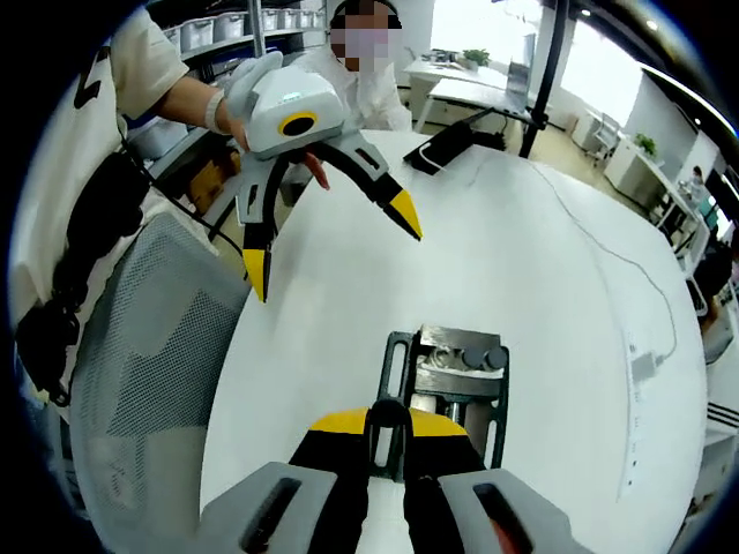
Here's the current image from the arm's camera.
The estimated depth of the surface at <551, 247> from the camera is 33 centimetres.
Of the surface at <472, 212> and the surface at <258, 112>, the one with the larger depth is the surface at <472, 212>.
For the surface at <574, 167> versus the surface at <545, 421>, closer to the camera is the surface at <545, 421>.
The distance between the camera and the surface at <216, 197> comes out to 135 centimetres.
